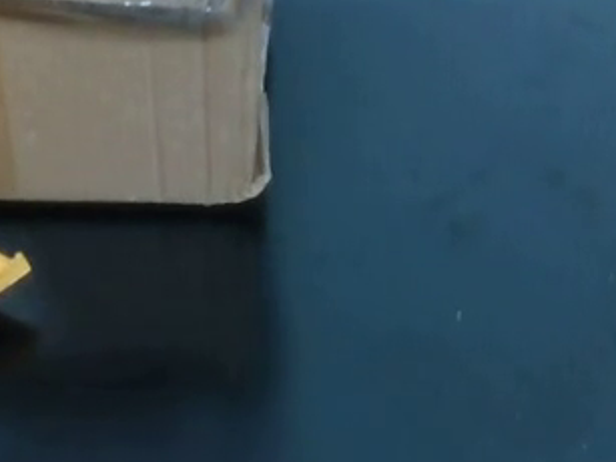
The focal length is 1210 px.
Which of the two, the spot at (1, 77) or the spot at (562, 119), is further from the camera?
the spot at (562, 119)
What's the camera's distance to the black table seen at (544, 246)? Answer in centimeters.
49.7cm
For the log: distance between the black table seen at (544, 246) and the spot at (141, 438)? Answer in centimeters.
18.7cm
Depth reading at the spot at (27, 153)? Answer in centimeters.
48.6cm
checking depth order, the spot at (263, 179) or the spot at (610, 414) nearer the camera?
the spot at (610, 414)
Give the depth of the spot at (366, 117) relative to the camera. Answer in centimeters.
56.4cm
